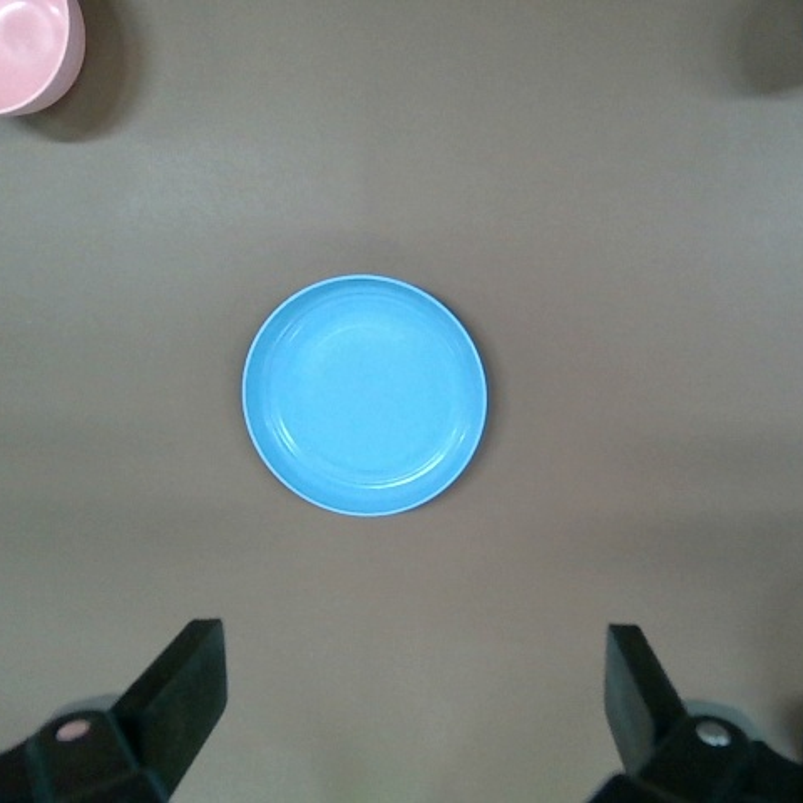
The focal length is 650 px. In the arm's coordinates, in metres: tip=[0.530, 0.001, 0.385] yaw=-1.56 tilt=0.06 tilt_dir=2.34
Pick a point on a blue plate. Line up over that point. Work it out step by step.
Blue plate: at (365, 377)
Spot straight below the gripper: (467, 403)
Offset right in the image ≈ -0.085 m
Offset up in the image ≈ 0.022 m
Image right, in the arm's axes = (cos(yaw), sin(yaw)) = (cos(-1.56), sin(-1.56)) = (0.011, -1.000)
Image up, in the arm's axes = (-sin(yaw), cos(yaw)) = (1.000, 0.011)
Move = offset right × image right + offset up × image up = -0.085 × (0.011, -1.000) + 0.022 × (1.000, 0.011) = (0.021, 0.085) m
Target = tip + move = (0.530, 0.001) + (0.021, 0.085) = (0.551, 0.086) m
Distance to move = √(0.021² + 0.085²) = 0.088 m
Lined up before moving (within 0.02 m)? 0.088 ≥ 0.02, so no
